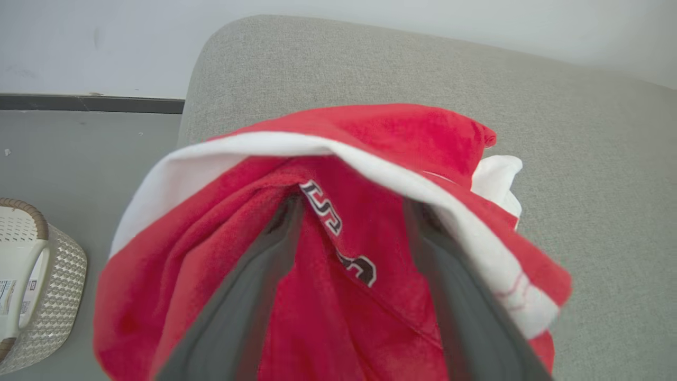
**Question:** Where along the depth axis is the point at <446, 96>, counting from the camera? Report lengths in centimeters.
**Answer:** About 22.9 cm

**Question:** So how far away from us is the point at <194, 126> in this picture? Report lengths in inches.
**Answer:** About 8.0 in

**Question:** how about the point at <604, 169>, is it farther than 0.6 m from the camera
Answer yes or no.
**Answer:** No

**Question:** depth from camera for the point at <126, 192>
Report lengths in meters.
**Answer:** About 0.473 m

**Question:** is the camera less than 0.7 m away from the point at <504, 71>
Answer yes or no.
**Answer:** Yes

